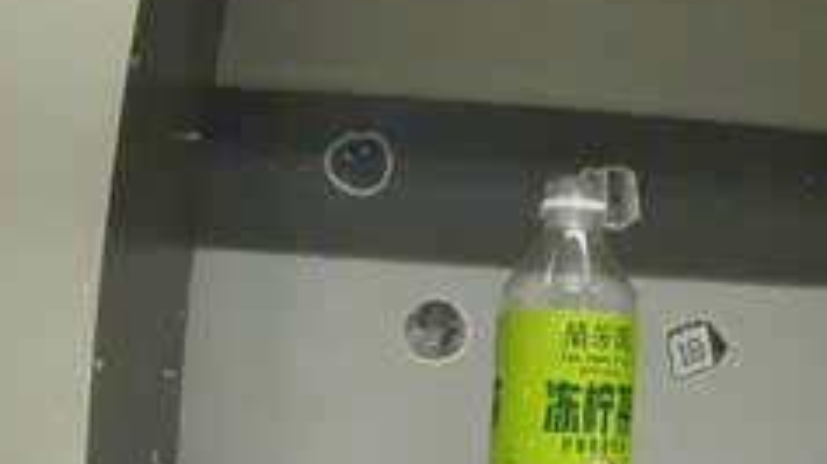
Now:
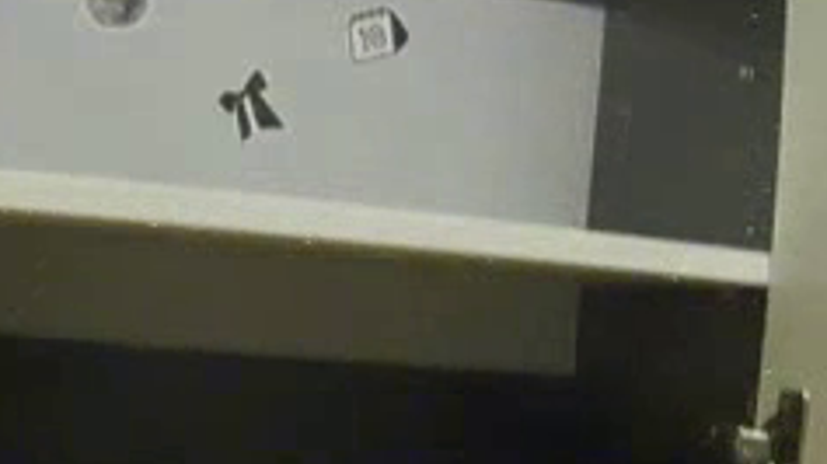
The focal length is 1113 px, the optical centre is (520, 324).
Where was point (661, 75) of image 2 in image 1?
out of view
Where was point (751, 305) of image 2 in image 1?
out of view
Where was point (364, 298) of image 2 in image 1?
out of view
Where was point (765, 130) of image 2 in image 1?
out of view
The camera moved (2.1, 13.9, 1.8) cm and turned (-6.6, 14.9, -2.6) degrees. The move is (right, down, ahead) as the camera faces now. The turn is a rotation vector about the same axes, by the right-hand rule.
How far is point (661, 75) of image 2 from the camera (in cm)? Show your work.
In image 1: out of view, so can't triangulate
Estimated depth ≈ 62.8 cm
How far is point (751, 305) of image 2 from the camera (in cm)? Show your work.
In image 1: out of view, so can't triangulate
Estimated depth ≈ 49.5 cm
